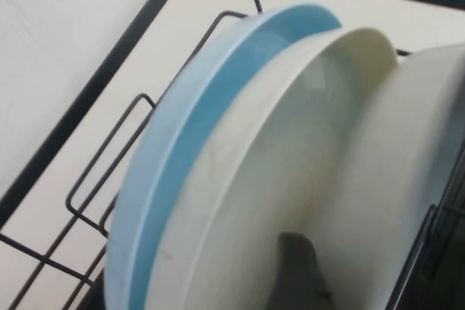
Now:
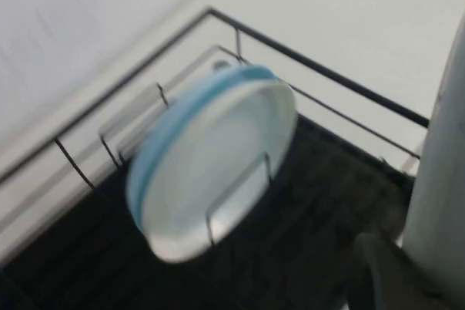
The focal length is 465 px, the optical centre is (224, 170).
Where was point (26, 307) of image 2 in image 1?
out of view
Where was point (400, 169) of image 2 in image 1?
out of view
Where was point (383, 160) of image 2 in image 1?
out of view
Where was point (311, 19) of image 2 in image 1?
out of view
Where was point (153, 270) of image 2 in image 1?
out of view
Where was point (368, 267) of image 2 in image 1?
on the gripper
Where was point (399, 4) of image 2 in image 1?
out of view
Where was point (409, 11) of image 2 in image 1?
out of view
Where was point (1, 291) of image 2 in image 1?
out of view
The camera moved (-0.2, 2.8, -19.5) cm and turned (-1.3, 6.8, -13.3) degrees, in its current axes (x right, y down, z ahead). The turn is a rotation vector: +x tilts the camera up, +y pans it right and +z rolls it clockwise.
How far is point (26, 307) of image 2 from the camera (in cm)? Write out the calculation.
In image 1: out of view, so can't triangulate
Depth ~ 45.8 cm
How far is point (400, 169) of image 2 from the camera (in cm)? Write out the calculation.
In image 1: out of view, so can't triangulate
Depth ~ 49.8 cm
